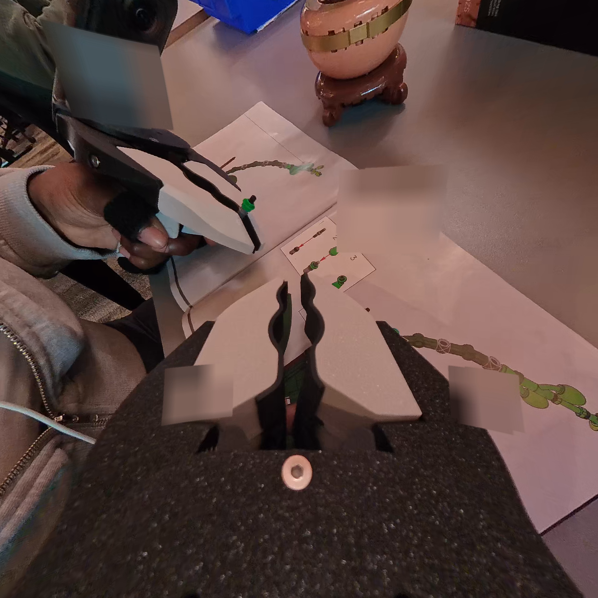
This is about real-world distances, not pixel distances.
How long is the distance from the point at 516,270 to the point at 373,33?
0.602 feet

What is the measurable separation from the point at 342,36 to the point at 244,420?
243mm

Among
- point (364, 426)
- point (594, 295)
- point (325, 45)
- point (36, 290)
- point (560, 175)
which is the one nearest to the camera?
point (364, 426)

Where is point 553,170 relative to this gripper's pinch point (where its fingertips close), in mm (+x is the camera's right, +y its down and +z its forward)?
(155, -68, 9)

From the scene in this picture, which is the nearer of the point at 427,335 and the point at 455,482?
the point at 455,482

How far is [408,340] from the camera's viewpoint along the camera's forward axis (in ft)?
0.451

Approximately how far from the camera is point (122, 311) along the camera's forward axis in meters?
1.242

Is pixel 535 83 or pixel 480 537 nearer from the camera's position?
pixel 480 537

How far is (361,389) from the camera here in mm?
69

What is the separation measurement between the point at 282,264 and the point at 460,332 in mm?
119

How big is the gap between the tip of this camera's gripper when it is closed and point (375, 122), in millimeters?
176

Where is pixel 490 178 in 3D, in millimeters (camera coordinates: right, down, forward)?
(124, -78, 162)

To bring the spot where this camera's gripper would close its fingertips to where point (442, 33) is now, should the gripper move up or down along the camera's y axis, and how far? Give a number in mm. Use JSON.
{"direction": "up", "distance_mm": 245}

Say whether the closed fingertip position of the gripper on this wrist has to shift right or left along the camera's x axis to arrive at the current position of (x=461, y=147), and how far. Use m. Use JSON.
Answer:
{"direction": "right", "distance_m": 0.118}

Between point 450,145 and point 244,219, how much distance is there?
16.1 centimetres

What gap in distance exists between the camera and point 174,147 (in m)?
0.175

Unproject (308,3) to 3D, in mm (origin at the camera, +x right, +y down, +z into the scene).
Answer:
(7, -223, 189)

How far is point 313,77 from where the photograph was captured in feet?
0.921

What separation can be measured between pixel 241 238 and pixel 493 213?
152 mm

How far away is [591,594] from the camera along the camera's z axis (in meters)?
0.086

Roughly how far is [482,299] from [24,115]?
1.151 metres

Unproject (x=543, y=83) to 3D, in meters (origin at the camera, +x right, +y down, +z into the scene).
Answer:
(0.176, -0.156, 0.181)

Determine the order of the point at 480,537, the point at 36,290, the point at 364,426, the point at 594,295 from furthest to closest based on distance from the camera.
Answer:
1. the point at 36,290
2. the point at 594,295
3. the point at 364,426
4. the point at 480,537

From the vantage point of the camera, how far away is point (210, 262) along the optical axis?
0.688 feet

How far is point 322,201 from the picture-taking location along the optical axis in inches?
7.83

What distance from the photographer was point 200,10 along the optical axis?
18.91 inches

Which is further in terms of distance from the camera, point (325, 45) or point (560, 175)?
point (325, 45)
